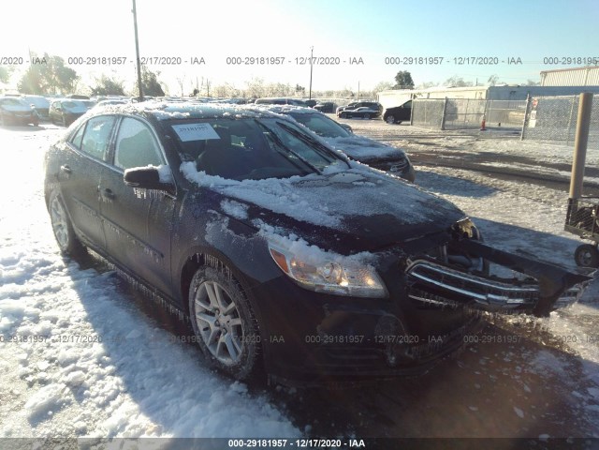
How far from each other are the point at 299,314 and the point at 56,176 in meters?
3.72

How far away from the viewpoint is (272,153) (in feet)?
11.7

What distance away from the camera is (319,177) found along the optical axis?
3.39 metres

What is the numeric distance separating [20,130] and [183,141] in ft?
74.9

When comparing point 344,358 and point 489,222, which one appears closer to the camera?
point 344,358

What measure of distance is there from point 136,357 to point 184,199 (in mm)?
1129

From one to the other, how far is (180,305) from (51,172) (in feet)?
9.47

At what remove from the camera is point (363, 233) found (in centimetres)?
235

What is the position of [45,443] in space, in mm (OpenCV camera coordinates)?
(-1332, 1146, 2211)

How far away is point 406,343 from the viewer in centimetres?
220

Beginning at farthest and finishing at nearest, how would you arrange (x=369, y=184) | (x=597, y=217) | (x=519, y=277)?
(x=597, y=217) > (x=369, y=184) > (x=519, y=277)

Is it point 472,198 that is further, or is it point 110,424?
point 472,198

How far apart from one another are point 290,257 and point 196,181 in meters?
1.04

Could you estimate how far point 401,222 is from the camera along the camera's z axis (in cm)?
255

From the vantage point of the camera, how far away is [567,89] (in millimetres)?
35469

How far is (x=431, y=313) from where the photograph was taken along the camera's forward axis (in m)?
2.32

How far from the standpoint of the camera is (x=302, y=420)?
2.36 metres

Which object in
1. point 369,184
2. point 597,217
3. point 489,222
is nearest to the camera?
point 369,184

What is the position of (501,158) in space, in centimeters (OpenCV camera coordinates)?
(639, -209, 1337)

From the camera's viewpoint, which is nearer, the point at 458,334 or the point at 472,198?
the point at 458,334

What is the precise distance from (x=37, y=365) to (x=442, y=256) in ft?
8.99

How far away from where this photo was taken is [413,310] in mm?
2250

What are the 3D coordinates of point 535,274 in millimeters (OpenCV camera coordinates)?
(1286, 267, 2295)
